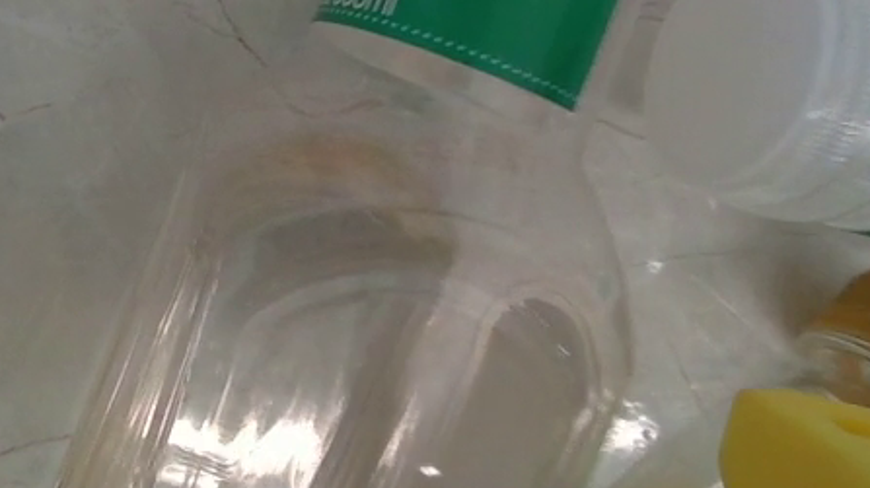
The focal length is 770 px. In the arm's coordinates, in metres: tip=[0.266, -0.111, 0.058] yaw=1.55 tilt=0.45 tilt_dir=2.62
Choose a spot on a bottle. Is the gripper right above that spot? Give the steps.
Bottle: at (372, 345)
Where the gripper would land: (297, 328)
Gap right in the image ≈ 0.014 m
Gap up in the image ≈ -0.004 m
Image right, in the arm's axes = (cos(yaw), sin(yaw)) = (cos(1.55), sin(1.55)) = (0.021, 1.000)
Image up, in the arm's axes = (-sin(yaw), cos(yaw)) = (-1.000, 0.021)
Move = gap right × image right + gap up × image up = 0.014 × (0.021, 1.000) + (-0.004) × (-1.000, 0.021) = (0.004, 0.014) m
Goal = tip + move = (0.266, -0.111) + (0.004, 0.014) = (0.270, -0.097) m
Distance to move = √(0.004² + 0.014²) = 0.015 m
Lined up (within 0.02 m)? 0.015 < 0.02, so yes
